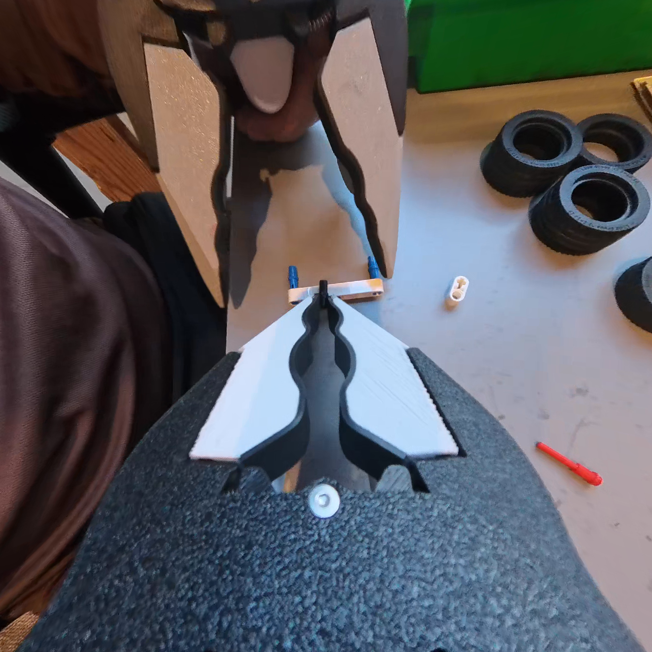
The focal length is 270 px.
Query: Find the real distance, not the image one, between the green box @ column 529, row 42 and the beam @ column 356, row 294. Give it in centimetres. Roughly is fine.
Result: 19 cm
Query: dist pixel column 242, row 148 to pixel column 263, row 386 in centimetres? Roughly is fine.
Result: 20 cm
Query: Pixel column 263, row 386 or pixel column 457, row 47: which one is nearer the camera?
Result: Pixel column 263, row 386
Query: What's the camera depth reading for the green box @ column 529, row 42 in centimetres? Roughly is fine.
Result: 17 cm
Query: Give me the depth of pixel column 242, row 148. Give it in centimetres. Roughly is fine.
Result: 20 cm
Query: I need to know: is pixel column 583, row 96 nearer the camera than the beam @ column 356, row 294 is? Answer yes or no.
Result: No
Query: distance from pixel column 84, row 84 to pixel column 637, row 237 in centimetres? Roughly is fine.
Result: 42 cm
